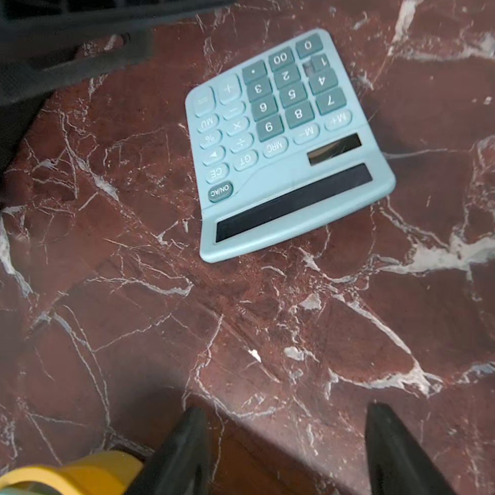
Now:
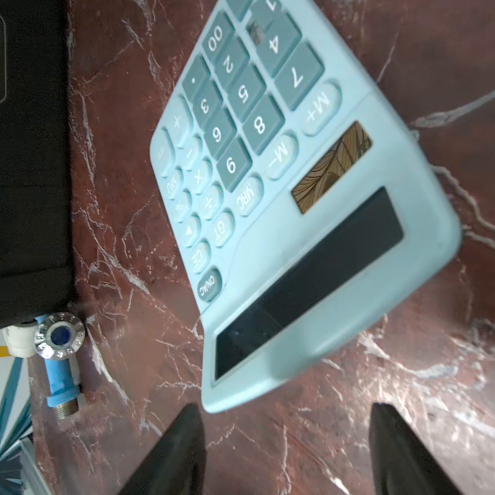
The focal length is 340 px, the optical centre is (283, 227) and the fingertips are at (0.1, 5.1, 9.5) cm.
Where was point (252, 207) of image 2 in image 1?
[277, 153]
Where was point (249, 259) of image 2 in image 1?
[263, 181]
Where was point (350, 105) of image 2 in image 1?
[355, 125]
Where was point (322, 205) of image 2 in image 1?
[326, 163]
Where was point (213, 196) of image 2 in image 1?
[247, 139]
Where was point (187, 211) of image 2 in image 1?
[216, 143]
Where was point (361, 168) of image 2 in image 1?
[353, 153]
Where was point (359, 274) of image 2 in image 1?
[340, 194]
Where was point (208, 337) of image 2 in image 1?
[208, 223]
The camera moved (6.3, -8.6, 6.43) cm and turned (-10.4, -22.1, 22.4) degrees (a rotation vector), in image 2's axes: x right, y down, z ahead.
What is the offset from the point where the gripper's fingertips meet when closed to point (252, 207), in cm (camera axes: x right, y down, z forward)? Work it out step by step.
Same point in image 1: (277, 153)
Lens distortion: small
With the camera's turn undone = (277, 153) rotated by (10.4, 22.1, -22.4) degrees = (369, 61)
Shift in y = 61 - 207 = -146 px
Pixels from centre = 61 - 227 = -166 px
Depth = (focal length · move down - pixels from centre · move ahead) / shift = (340 · (-8.6) - (-166) · 6.43) / (-146) = (-2924 - (-1067.38)) / (-146) = -1856.62 / (-146) = 12.7 cm
Right of the camera = (x - centre x) · depth / focal length = (252 - 283) · 12.7 / 340 = -1.2 cm
Down from the camera = (y - centre y) · depth / focal length = (207 - 227) · 12.7 / 340 = -0.7 cm
From the fingertips = (right, down, depth) - fingertips = (-1.2, -0.7, 12.7) - (0.1, 5.1, 9.5) = (-1.3, -5.8, 3.2) cm
Is that point where the fingertips would close? no
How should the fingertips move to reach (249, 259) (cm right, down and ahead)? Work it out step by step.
Same point in image 1: (263, 181)
Lens distortion: small
With the camera's turn undone = (263, 181) rotated by (10.4, 22.1, -22.4) degrees = (366, 99)
Shift in y = 99 - 259 = -160 px
Pixels from centre = 99 - 227 = -128 px
Depth = (focal length · move down - pixels from centre · move ahead) / shift = (340 · (-8.6) - (-128) · 6.43) / (-160) = (-2924 - (-823.04)) / (-160) = -2100.96 / (-160) = 13.1 cm
Right of the camera = (x - centre x) · depth / focal length = (249 - 283) · 13.1 / 340 = -1.3 cm
Down from the camera = (y - centre y) · depth / focal length = (259 - 227) · 13.1 / 340 = 1.2 cm
From the fingertips = (right, down, depth) - fingertips = (-1.3, 1.2, 13.1) - (0.1, 5.1, 9.5) = (-1.4, -3.9, 3.6) cm
Is that point where the fingertips would close? no
